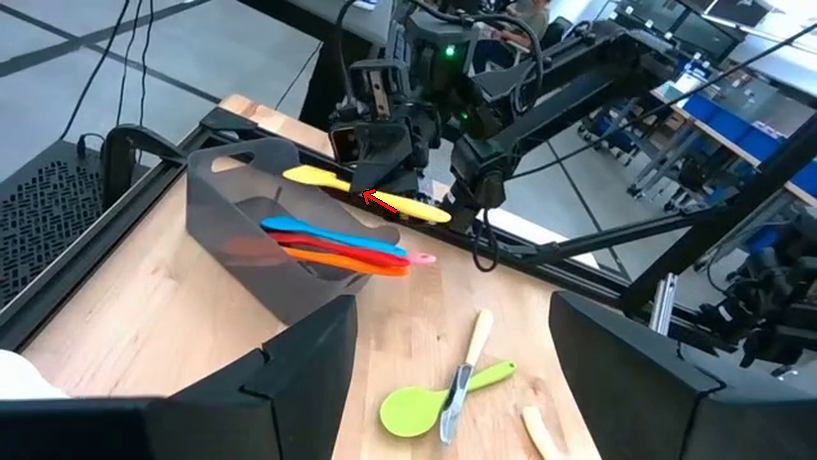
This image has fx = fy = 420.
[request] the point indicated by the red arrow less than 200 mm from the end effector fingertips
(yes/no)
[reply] No
